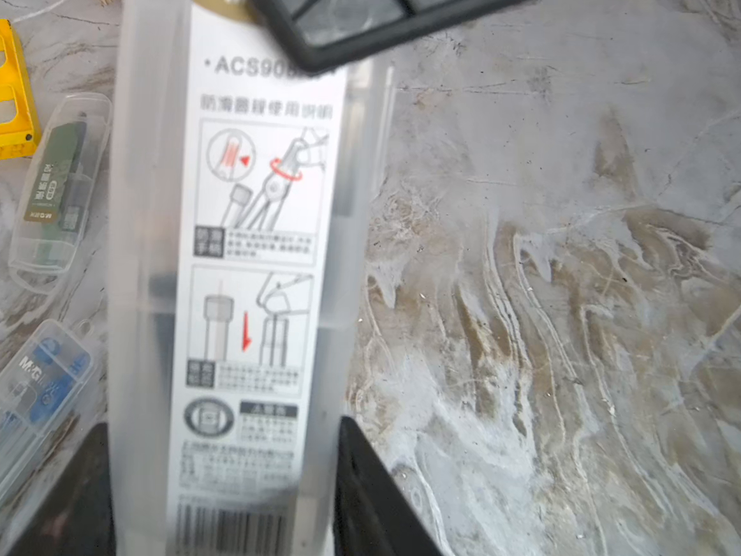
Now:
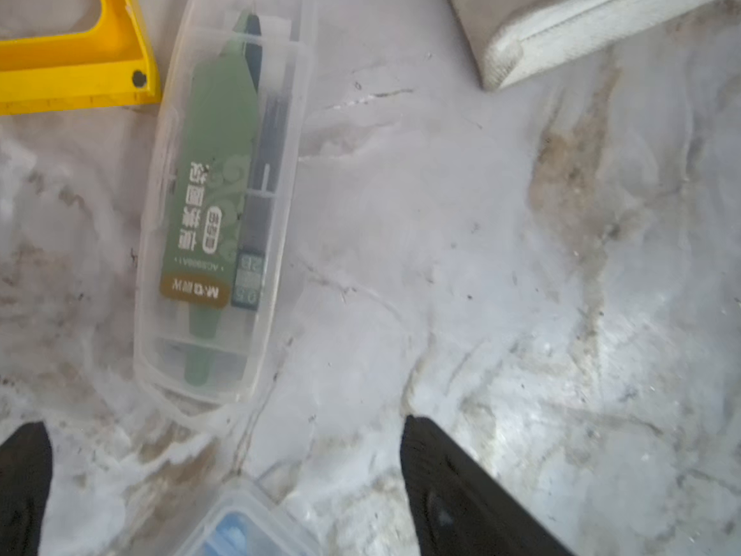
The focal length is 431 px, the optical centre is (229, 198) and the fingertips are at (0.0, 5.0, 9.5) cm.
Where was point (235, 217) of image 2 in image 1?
[62, 184]
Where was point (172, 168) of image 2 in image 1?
[37, 169]
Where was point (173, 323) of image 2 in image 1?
[28, 234]
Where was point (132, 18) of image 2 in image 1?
[29, 117]
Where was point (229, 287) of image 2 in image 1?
[58, 217]
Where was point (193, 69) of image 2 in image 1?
[52, 130]
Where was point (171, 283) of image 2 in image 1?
[29, 214]
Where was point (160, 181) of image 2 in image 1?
[31, 175]
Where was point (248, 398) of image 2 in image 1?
[67, 274]
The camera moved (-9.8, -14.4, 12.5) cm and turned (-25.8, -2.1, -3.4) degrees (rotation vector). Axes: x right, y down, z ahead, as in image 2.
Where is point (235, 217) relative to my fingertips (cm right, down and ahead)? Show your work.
Match in image 1: (62, 184)
Lens distortion: small
Without the rotation = (62, 184) rotated by (25.8, 2.1, 3.4) degrees = (67, -37)
Shift in y = -37 - 217 = -254 px
Pixels from centre = -37 - 198 = -235 px
Depth = (focal length * move down - pixels from centre * move ahead) / shift = (431 * (-14.4) - (-235) * 12.5) / (-254) = (-6206.4 - (-2937.5)) / (-254) = -3268.9 / (-254) = 12.9 cm
Right of the camera = (x - centre x) * depth / focal length = (235 - 229) * 12.9 / 431 = 0.2 cm
Down from the camera = (y - centre y) * depth / focal length = (217 - 198) * 12.9 / 431 = 0.6 cm
Offset = (right, down, depth) - fingertips = (0.2, 0.6, 12.9) - (0.0, 5.0, 9.5) = (0.2, -4.4, 3.4) cm
Between the fingers? no
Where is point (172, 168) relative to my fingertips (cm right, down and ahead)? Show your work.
Match in image 1: (37, 169)
Lens distortion: small
Without the rotation = (37, 169) rotated by (25.8, 2.1, 3.4) degrees = (37, -58)
Shift in y = -58 - 168 = -226 px
Pixels from centre = -58 - 198 = -256 px
Depth = (focal length * move down - pixels from centre * move ahead) / shift = (431 * (-14.4) - (-256) * 12.5) / (-226) = (-6206.4 - (-3200)) / (-226) = -3006.4 / (-226) = 13.3 cm
Right of the camera = (x - centre x) * depth / focal length = (172 - 229) * 13.3 / 431 = -1.8 cm
Down from the camera = (y - centre y) * depth / focal length = (168 - 198) * 13.3 / 431 = -0.9 cm
Offset = (right, down, depth) - fingertips = (-1.8, -0.9, 13.3) - (0.0, 5.0, 9.5) = (-1.8, -5.9, 3.8) cm
Between the fingers? no
